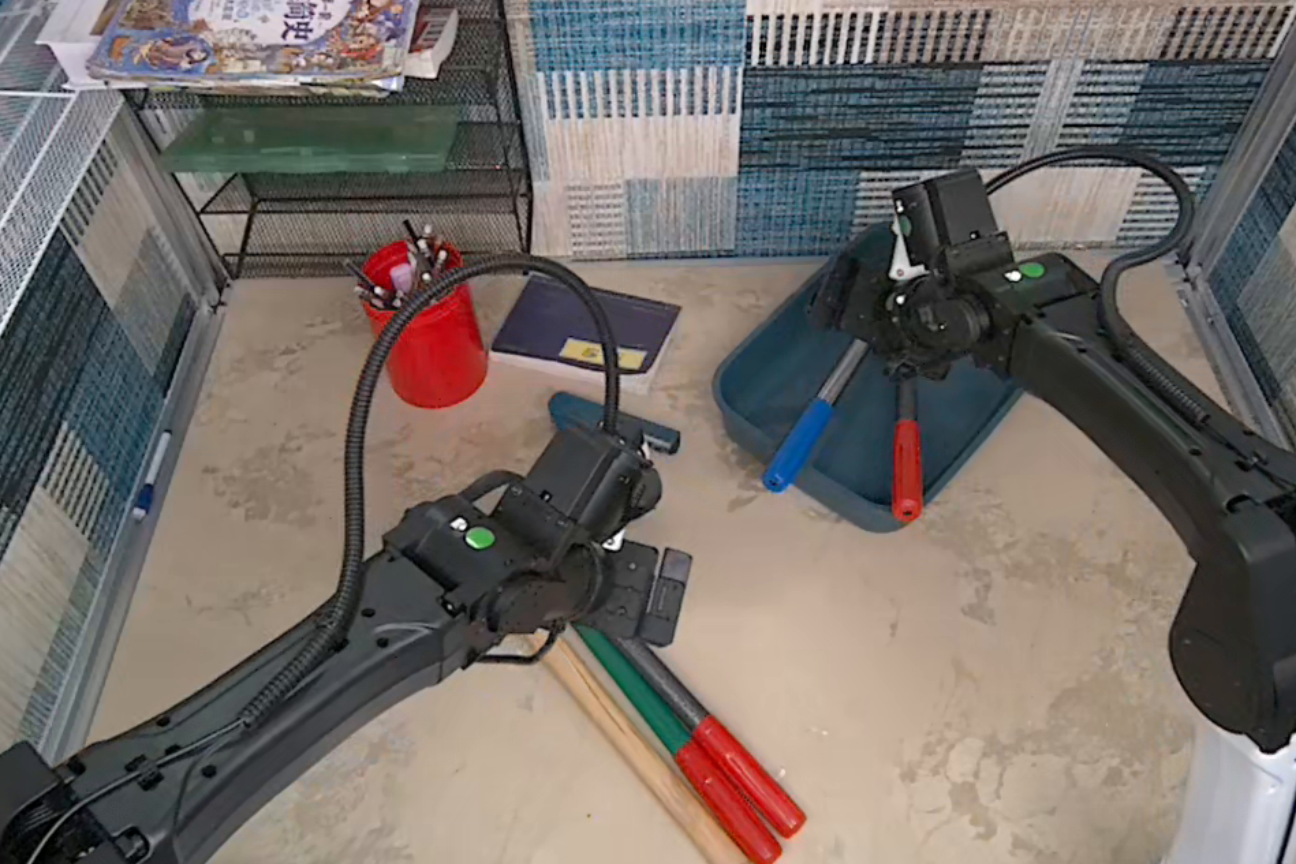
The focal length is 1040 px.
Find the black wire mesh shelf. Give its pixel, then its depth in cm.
(486, 182), 117.0 cm
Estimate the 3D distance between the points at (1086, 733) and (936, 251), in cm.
45.5
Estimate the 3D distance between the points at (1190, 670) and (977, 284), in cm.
25.7
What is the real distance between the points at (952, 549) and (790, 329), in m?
0.278
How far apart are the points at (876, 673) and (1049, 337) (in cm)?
41.1
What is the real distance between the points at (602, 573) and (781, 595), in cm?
28.9
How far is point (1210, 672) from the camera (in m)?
0.540
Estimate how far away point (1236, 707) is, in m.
0.530
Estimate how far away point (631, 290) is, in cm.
121.2
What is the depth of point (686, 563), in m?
0.733
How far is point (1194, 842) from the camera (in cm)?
63.1
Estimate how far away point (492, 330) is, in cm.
115.6
